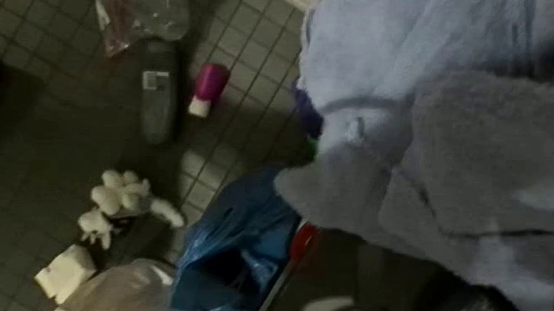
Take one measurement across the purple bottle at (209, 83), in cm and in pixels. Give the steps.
Real span ≈ 11.6 cm
Edge pixels: (195, 115), (219, 64)
Apparent span = √((219 - 195)² + (115 - 64)²) = 56 px
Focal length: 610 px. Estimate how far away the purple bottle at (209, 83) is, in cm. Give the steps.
Distance from the camera = focal length · real span / apparent span = 610 · 11.6 / 56 = 126.4 cm
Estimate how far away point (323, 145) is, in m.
0.391
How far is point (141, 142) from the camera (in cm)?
129.1
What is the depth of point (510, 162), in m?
0.242
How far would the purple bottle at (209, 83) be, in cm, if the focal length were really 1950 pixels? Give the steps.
Distance from the camera = focal length · real span / apparent span = 1950 · 11.6 / 56 = 403.9 cm
